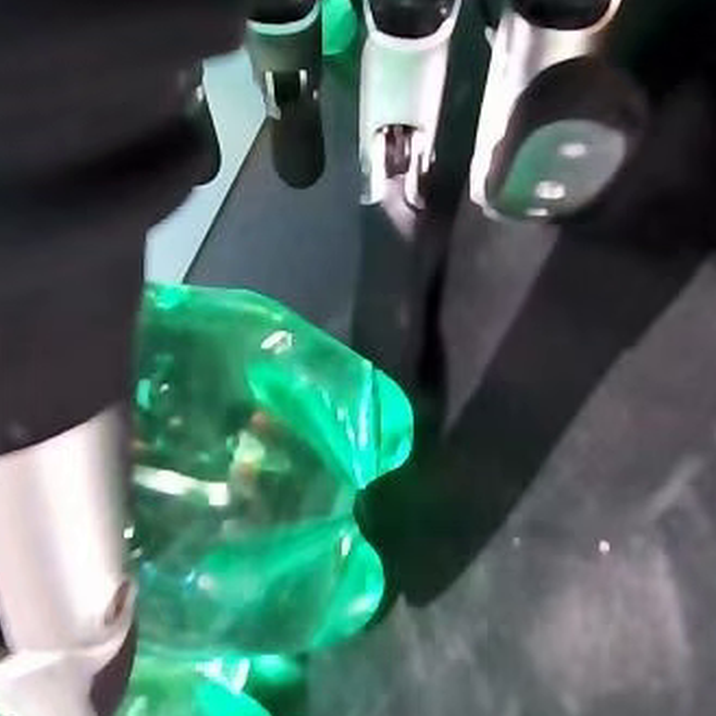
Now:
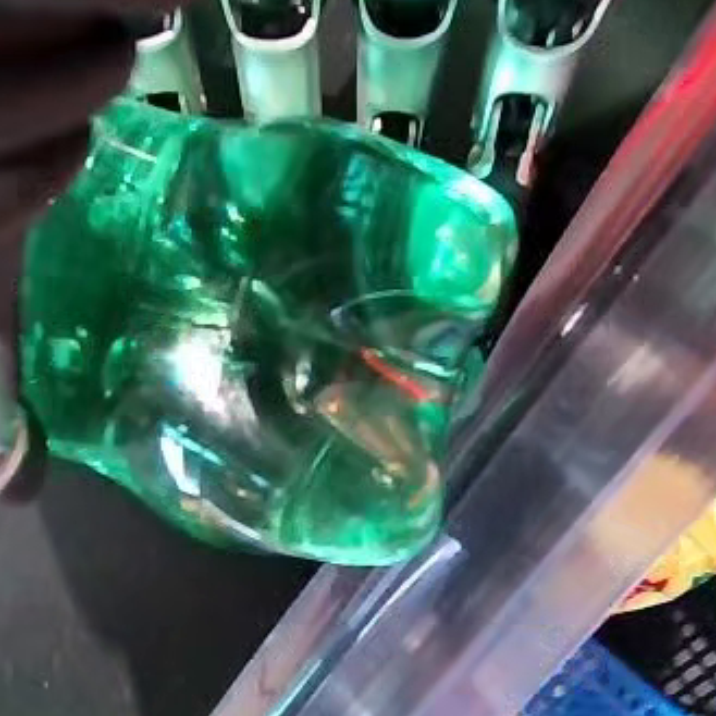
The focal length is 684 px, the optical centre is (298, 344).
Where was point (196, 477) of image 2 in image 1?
moved
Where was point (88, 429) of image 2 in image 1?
moved
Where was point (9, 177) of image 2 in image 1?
on the gripper
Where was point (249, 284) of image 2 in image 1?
moved
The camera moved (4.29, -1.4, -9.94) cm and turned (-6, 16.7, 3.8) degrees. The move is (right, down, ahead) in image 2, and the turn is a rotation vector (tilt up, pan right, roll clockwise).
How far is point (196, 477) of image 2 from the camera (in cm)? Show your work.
Match in image 1: it moved, so can't triangulate
Estimated depth: about 10.4 cm
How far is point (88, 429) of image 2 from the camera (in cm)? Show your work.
Match in image 1: it moved, so can't triangulate
Estimated depth: about 11.2 cm
